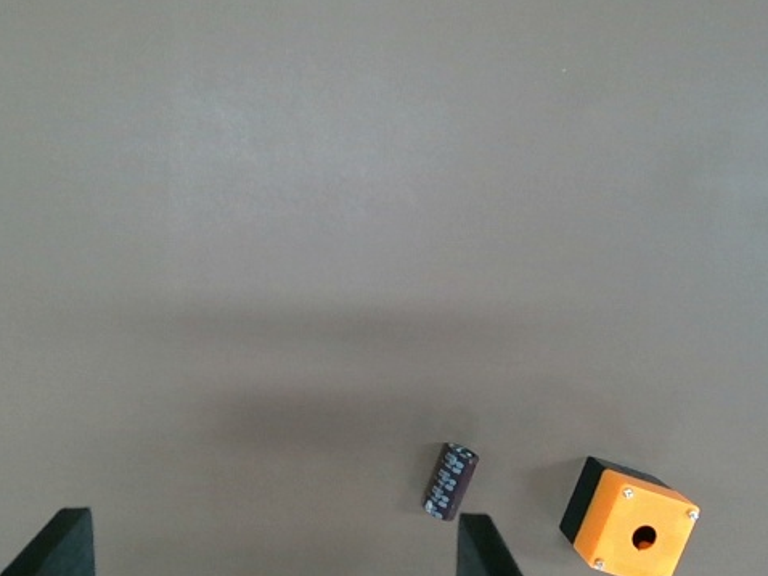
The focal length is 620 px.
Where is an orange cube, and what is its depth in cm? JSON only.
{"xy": [630, 522], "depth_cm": 50.7}
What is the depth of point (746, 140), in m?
0.529
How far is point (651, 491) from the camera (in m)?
0.506
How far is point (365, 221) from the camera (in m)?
0.528
